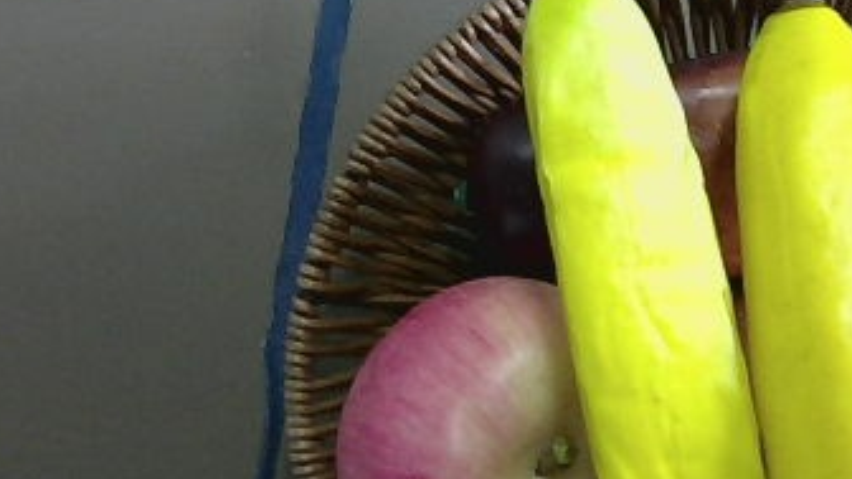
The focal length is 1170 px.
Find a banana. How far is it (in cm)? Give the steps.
Pixel: (665, 389)
Edge pixels: (571, 340), (730, 309)
Size in pixels = sqrt((730 - 571)^2 + (340 - 309)^2) = 162 px
True size ≈ 3.3 cm
Distance from the camera = focal length * true size / size in pixels = 1170 * 3.3 / 162 = 23.8 cm
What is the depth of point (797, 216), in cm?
23.7
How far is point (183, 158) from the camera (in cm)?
35.9
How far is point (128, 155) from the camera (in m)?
0.36
